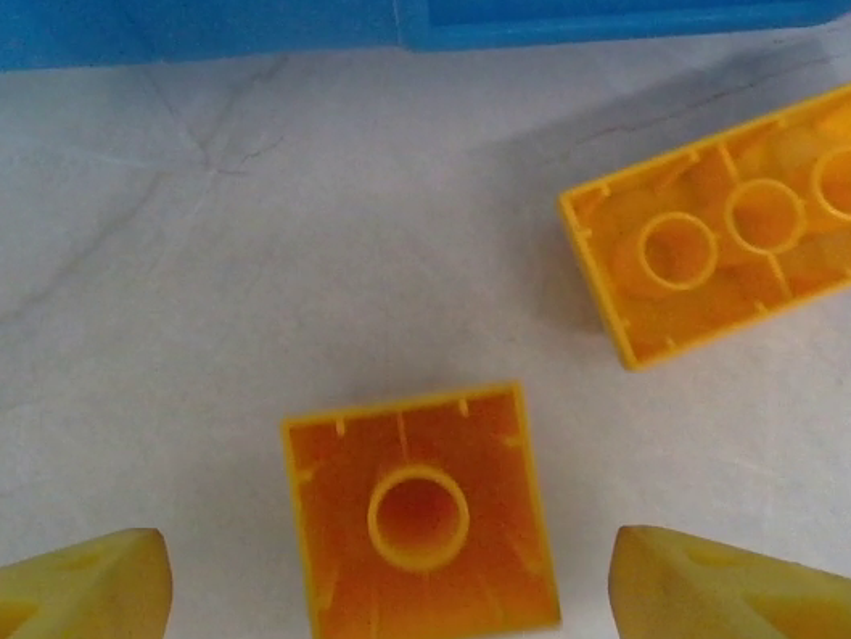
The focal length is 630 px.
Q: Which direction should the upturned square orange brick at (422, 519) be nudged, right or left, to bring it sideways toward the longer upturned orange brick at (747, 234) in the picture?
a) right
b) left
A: a)
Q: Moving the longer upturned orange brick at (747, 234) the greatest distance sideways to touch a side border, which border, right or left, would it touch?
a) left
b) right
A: a)
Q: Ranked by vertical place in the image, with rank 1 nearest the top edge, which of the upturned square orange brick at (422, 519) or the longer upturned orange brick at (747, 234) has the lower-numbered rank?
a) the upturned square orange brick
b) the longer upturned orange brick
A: b)
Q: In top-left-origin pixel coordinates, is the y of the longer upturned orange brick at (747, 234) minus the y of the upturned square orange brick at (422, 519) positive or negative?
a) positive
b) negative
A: b)
